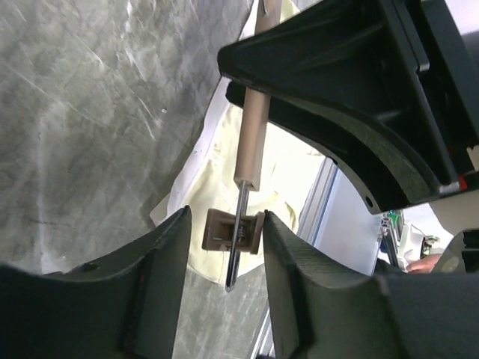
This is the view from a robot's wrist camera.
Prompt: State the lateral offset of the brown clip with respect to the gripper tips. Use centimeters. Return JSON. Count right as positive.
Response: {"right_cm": -0.3}

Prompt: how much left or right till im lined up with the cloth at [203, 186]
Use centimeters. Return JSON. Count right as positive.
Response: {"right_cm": -2.2}

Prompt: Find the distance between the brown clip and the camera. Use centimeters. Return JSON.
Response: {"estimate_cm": 15.2}

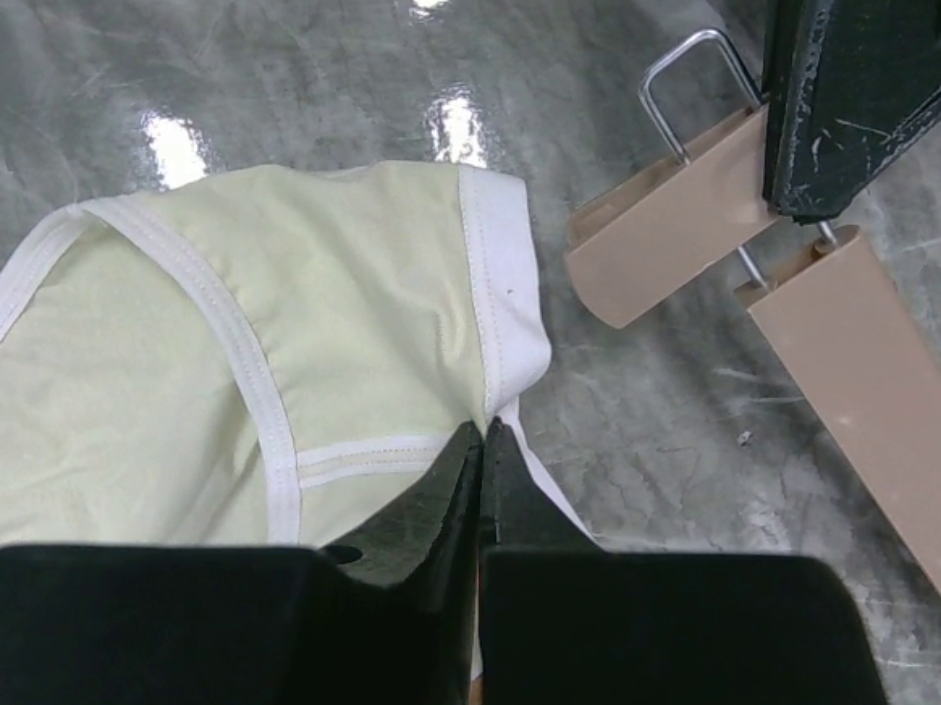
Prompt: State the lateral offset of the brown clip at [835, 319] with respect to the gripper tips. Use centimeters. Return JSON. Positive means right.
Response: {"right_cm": 7.7}

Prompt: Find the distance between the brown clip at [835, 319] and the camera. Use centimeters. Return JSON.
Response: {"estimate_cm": 13.8}

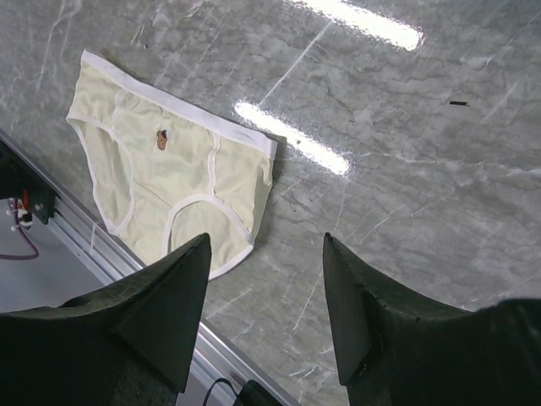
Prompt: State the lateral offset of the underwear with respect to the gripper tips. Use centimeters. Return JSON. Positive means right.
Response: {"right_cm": -10.0}

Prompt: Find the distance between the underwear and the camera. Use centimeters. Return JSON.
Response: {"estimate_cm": 35.5}

